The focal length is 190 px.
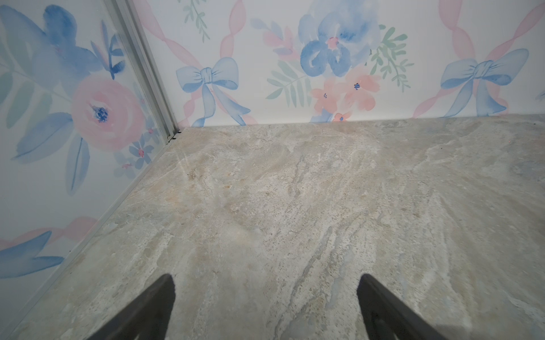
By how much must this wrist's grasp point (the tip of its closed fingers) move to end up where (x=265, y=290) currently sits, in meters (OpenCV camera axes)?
(-0.002, 0.052, 0.087)

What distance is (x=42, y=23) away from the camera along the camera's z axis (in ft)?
0.832

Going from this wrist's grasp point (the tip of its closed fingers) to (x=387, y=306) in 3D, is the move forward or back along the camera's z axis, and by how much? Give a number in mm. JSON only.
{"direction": "back", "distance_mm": 23}

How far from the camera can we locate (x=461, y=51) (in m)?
0.374

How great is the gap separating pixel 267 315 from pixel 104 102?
1.346ft

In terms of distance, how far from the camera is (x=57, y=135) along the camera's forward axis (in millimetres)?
267

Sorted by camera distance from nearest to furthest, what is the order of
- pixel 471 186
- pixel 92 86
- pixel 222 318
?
pixel 222 318, pixel 471 186, pixel 92 86

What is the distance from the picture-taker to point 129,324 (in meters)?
0.064

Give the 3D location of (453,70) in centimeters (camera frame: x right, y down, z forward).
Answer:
(38.0, -20.0, 39.2)

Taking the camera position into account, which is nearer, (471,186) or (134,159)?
(471,186)

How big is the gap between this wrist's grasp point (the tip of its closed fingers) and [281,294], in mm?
100

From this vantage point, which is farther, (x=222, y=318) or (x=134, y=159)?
(x=134, y=159)

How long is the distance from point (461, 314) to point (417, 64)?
42.3 cm

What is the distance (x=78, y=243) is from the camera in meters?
0.294

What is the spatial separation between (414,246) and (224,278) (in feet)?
0.663

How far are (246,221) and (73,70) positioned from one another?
34.1cm

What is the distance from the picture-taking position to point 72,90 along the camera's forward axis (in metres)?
0.288

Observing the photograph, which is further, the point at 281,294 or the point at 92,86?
the point at 92,86

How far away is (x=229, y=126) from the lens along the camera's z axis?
0.449 m

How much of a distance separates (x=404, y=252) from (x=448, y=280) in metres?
0.037

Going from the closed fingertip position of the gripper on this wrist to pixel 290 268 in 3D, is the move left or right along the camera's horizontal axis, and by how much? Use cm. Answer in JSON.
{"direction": "right", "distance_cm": 2.4}

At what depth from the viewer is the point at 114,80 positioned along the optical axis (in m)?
0.359

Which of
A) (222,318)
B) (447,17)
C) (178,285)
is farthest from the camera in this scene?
(447,17)

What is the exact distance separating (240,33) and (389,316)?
454mm

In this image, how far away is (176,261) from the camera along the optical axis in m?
0.210

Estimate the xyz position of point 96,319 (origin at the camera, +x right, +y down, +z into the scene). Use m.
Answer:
(-0.157, 0.124, 0.173)

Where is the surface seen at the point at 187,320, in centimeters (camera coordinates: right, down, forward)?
(-7.1, 12.0, 16.7)
